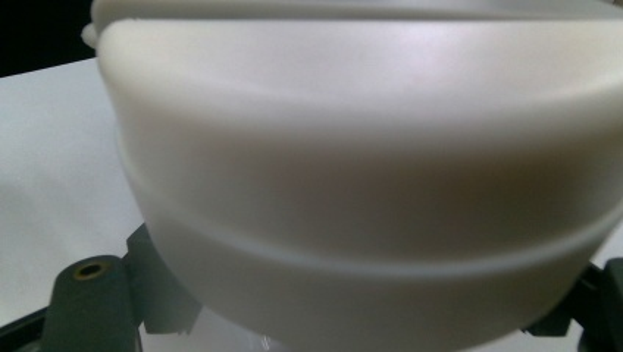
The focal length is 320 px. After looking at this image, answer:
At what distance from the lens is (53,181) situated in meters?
0.19

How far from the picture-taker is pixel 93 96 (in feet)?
0.94

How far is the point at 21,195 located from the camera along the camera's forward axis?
182 mm

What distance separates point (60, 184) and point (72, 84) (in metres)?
0.17

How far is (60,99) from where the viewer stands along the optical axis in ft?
0.92

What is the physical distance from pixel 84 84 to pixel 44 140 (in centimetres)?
10.5

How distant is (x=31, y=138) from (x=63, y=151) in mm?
36

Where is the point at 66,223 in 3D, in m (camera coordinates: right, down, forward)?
(-0.128, 0.025, 0.166)

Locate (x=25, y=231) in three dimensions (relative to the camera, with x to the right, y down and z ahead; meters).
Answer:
(-0.145, 0.028, 0.161)

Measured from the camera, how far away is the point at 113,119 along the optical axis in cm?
25.3

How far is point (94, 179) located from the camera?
0.20 metres

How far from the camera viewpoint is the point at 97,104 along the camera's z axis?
27.3 cm

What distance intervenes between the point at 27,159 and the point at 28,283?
0.11m

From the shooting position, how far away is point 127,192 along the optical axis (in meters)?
0.19

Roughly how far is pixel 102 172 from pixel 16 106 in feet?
0.48

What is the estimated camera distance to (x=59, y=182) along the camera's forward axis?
19.1 centimetres

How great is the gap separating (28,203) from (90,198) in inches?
1.27

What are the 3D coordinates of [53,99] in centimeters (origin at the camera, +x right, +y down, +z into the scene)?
(-22.8, -6.8, 28.1)

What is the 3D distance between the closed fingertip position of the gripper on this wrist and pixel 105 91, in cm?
28.4
